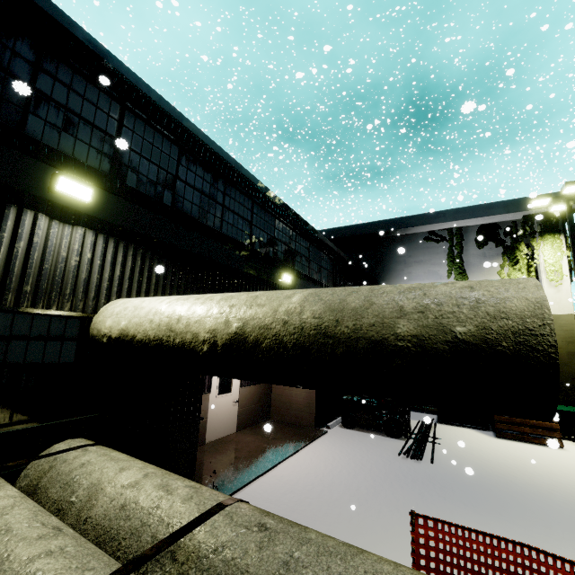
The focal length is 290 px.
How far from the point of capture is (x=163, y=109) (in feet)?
18.3

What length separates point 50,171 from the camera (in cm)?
401

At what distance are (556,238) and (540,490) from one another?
11.8 m

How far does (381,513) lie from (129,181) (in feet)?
26.2

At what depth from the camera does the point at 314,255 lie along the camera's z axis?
12.1 m

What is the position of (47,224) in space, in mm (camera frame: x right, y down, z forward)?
(-3298, -869, 3945)

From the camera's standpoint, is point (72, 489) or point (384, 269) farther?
point (384, 269)

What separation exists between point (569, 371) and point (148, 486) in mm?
16974

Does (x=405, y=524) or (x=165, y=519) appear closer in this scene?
(x=165, y=519)

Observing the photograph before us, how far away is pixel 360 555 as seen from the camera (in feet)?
6.62

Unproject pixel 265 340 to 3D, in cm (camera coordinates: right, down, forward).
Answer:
(-21, 51, 279)

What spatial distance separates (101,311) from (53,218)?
4.75 feet

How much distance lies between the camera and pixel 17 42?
3877mm

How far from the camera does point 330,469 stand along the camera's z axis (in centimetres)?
764

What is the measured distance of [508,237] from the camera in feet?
49.3

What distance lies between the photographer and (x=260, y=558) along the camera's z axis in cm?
202

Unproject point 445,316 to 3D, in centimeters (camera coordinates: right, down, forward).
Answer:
(115, 21, 210)

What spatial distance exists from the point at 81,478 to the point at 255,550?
7.26 feet

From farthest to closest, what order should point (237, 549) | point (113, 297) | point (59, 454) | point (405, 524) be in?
point (405, 524)
point (113, 297)
point (59, 454)
point (237, 549)

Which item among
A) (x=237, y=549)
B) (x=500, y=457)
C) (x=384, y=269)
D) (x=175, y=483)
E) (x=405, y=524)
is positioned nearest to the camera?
(x=237, y=549)

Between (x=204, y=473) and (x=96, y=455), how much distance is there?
171 inches

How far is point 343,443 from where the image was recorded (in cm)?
968
